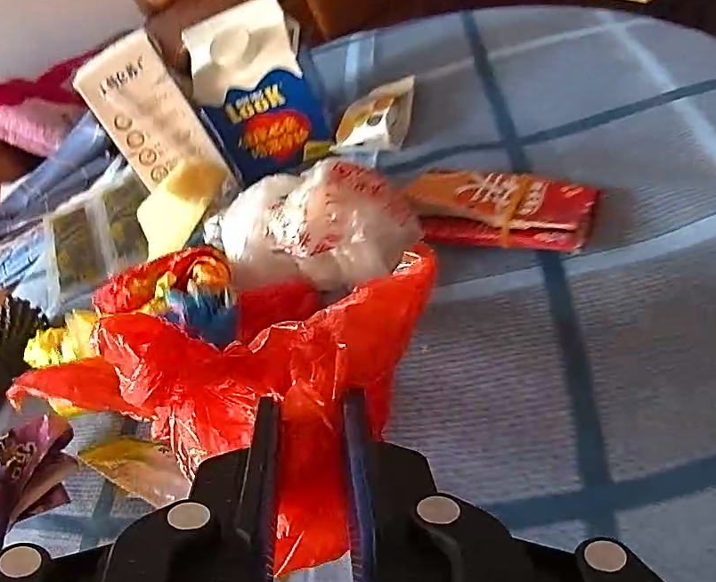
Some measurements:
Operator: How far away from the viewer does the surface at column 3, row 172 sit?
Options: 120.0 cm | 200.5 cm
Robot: 120.0 cm
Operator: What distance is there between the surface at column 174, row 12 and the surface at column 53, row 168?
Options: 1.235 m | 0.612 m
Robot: 1.235 m
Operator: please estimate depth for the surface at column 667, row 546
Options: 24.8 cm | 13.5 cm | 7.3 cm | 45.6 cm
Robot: 13.5 cm
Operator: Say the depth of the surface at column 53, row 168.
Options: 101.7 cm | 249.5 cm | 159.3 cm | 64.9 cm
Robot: 101.7 cm
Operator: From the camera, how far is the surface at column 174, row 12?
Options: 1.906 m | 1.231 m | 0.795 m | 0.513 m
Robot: 1.906 m
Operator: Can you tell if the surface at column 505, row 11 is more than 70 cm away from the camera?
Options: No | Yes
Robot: No
